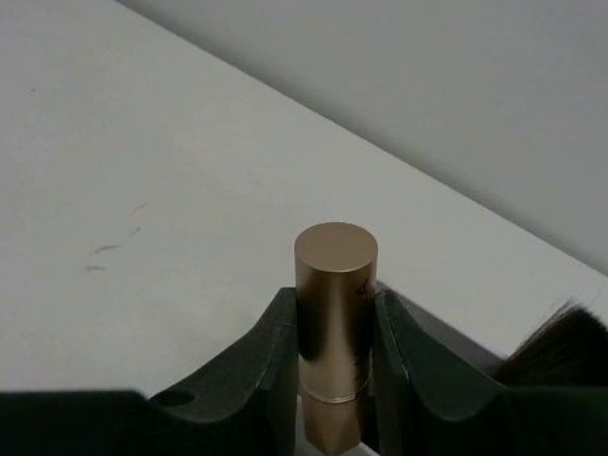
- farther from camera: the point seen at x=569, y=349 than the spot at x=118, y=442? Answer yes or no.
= yes
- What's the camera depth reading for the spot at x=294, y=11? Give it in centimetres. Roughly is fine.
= 43
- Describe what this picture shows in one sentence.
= A dark two-fingered gripper holds a shiny, brownish-gold cylindrical object near a pale surface, with something dark and bristly at the right edge.
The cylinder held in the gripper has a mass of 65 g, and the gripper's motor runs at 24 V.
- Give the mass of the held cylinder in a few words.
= 65 g
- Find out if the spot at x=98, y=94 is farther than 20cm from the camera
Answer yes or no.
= yes
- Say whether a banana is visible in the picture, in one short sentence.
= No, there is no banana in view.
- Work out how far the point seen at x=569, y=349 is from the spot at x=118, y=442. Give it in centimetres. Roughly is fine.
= 14
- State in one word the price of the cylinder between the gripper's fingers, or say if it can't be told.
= Unknown
